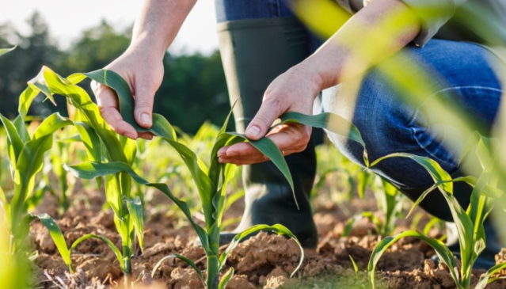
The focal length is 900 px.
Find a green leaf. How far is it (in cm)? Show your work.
Location: (125, 168)
Endpoints: (65, 166), (206, 234)
Span in pixels = √((206 - 65)² + (234 - 166)²) = 157 px
Actual span ≈ 18.5 cm
Distance from the camera = focal length · actual span / span in pixels = 900 · 18.5 / 157 = 106.1 cm
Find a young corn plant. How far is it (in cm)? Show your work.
Location: (96, 151)
Endpoints: (47, 67), (129, 278)
Span in pixels = √((129 - 47)² + (278 - 67)²) = 226 px
Actual span ≈ 28.5 cm
Distance from the camera = focal length · actual span / span in pixels = 900 · 28.5 / 226 = 113.5 cm
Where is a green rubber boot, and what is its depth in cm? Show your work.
Location: (246, 92)
Endpoints: (254, 19), (303, 245)
Span in pixels = √((303 - 254)² + (245 - 19)²) = 231 px
Actual span ≈ 38.3 cm
Distance from the camera = focal length · actual span / span in pixels = 900 · 38.3 / 231 = 149.2 cm
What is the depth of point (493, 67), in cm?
128.3
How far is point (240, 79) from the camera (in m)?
1.510
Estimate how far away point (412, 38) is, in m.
1.229
